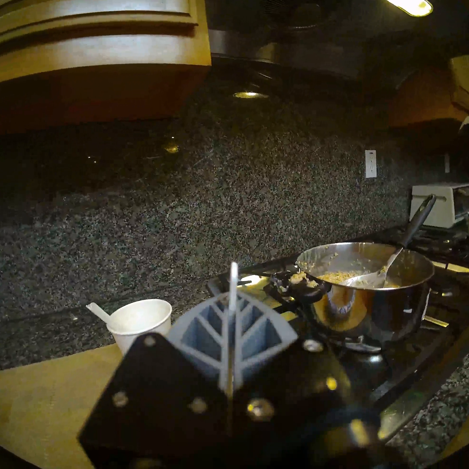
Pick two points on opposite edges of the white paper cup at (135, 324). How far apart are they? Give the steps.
Physical size ≈ 8.4 cm
Opposite edges: (113, 335), (171, 307)
Size in the image = √((171 − 113)² + (335 − 307)²) = 64 px
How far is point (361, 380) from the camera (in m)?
0.256
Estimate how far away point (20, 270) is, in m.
0.494
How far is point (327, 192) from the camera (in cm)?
82.7
